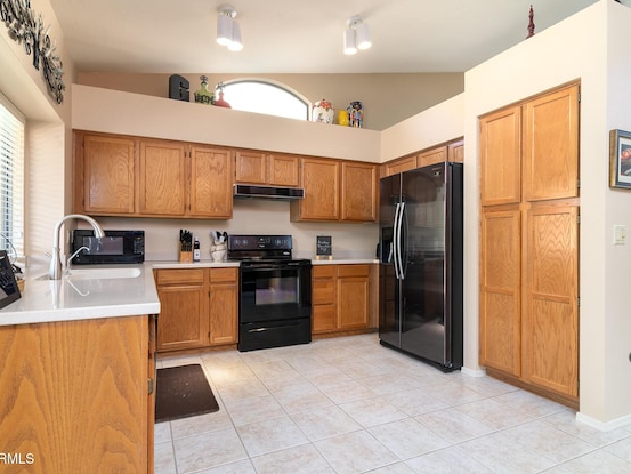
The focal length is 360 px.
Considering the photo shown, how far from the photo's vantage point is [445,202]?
10.0 feet

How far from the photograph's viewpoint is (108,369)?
1136 mm

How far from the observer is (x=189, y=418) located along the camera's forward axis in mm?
2281

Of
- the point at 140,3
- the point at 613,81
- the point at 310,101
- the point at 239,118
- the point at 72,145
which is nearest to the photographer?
the point at 613,81

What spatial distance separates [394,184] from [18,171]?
3162mm

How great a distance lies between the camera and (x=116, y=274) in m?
2.74

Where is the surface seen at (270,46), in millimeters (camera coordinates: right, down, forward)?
(-446, -1911, 3637)

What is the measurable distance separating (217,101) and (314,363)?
2956mm

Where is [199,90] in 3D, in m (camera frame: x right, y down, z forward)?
(-1.25, -1.58, 3.92)

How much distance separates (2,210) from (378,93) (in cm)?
428

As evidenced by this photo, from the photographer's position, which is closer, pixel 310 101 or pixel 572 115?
pixel 572 115

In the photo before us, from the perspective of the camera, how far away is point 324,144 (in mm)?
4355

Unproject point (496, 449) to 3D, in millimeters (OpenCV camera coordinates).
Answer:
(968, 1132, 1928)

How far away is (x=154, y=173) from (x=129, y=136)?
408 millimetres

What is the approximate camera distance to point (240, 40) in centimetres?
300

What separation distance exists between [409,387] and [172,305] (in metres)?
2.22

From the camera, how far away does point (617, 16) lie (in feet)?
7.14

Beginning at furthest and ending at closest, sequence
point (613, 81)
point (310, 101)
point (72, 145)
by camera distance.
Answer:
point (310, 101) → point (72, 145) → point (613, 81)

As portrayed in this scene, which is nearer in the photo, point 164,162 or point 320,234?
point 164,162

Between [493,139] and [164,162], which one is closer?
[493,139]

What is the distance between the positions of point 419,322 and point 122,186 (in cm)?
309

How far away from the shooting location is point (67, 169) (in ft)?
10.1

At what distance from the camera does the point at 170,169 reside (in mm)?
3677
